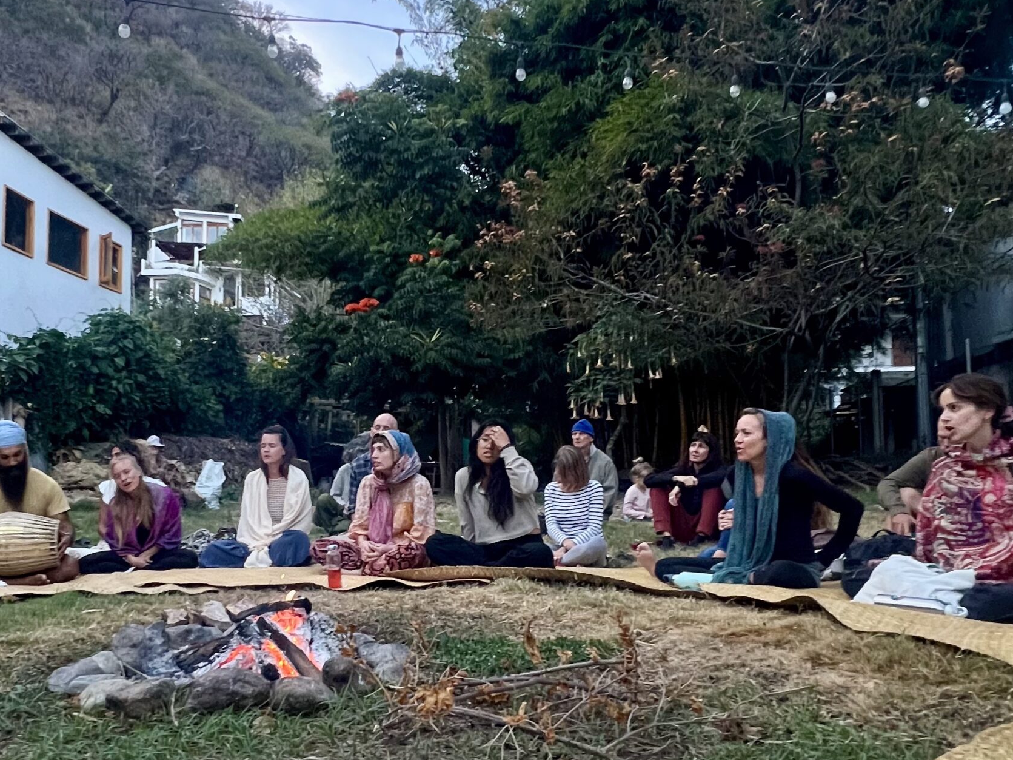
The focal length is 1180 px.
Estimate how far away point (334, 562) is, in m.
7.047
